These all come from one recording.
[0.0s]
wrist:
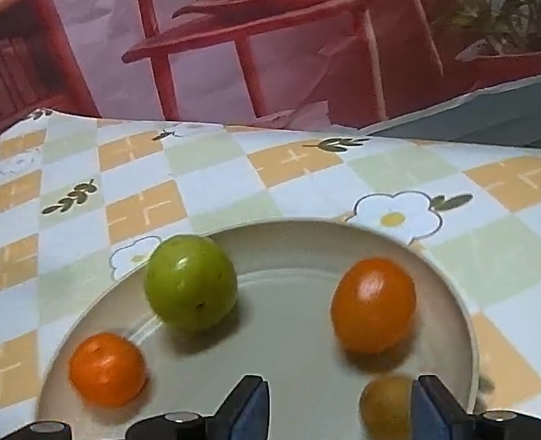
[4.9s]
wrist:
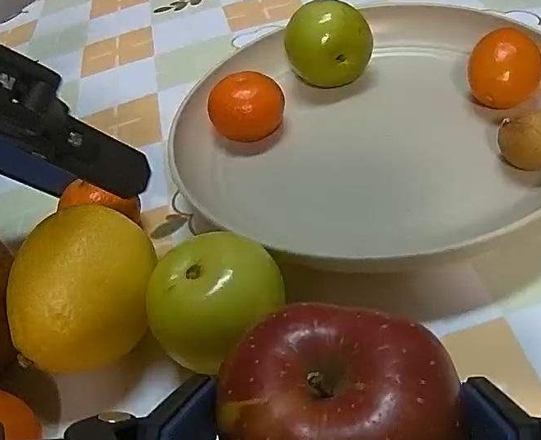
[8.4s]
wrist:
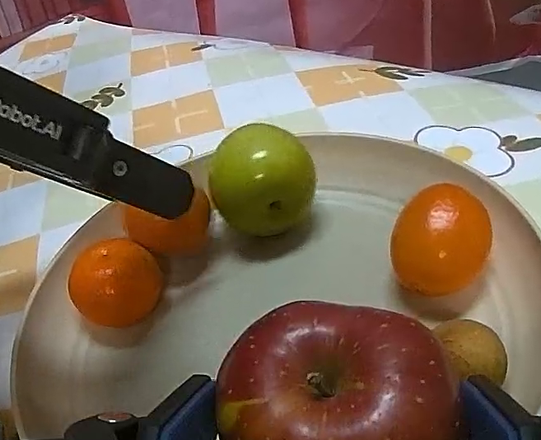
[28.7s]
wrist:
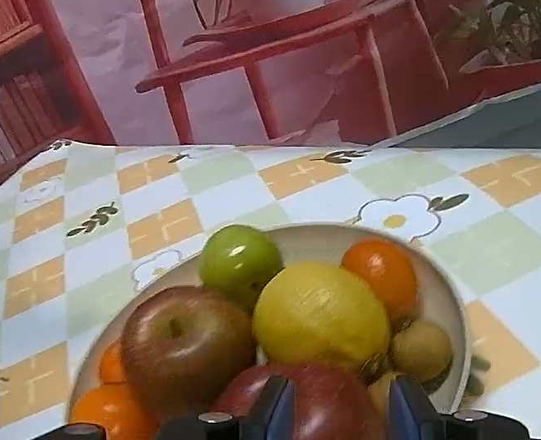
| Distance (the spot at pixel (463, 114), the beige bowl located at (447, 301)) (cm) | 84.6 |
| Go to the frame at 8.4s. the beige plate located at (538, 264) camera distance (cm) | 19.9 |
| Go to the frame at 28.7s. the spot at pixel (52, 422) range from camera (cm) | 32.1 |
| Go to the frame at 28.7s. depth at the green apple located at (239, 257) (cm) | 31.7 |
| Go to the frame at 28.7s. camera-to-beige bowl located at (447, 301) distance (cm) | 26.7 |
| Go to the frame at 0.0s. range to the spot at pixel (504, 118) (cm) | 105.9 |
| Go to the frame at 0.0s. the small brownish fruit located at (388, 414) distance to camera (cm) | 21.7 |
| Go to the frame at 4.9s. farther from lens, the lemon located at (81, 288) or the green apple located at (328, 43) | green apple |
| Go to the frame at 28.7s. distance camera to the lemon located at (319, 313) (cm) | 24.3 |
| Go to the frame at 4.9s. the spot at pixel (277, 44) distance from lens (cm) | 33.5 |
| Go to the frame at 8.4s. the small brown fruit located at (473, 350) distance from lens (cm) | 17.5 |
